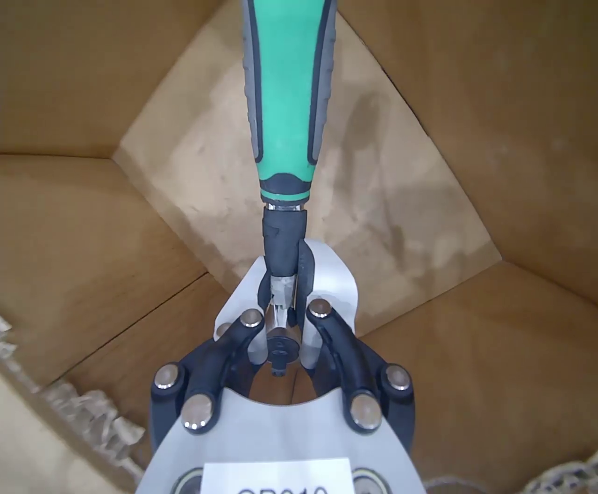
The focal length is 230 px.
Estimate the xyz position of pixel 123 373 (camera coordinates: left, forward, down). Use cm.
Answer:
(10.0, 12.7, 7.1)

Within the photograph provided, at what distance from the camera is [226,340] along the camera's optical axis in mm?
79

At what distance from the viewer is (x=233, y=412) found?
0.200ft

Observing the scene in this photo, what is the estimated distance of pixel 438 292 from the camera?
0.195m

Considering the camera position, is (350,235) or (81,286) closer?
(81,286)

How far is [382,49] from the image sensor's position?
13.0 centimetres

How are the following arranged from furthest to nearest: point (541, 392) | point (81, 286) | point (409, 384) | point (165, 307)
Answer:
point (165, 307) → point (81, 286) → point (541, 392) → point (409, 384)

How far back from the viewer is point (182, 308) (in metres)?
0.191

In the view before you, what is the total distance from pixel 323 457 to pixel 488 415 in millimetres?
103

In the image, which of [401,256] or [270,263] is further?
[401,256]

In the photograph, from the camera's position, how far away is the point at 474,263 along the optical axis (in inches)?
7.14

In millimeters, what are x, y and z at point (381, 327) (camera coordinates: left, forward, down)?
(-80, 214, 73)

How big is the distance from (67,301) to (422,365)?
0.730 ft

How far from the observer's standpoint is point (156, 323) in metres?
0.163

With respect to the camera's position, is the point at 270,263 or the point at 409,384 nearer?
the point at 409,384

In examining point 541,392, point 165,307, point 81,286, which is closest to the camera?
point 541,392

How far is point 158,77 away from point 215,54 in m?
0.049

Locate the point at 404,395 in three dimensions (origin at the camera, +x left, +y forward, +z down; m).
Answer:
(-0.032, 0.068, 0.044)

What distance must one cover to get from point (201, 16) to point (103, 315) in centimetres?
21.3

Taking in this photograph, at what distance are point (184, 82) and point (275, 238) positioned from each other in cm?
17.1

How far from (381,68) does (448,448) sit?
8.82 inches

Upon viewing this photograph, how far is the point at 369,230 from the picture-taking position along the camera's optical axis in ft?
0.616

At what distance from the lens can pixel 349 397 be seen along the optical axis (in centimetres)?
6.3
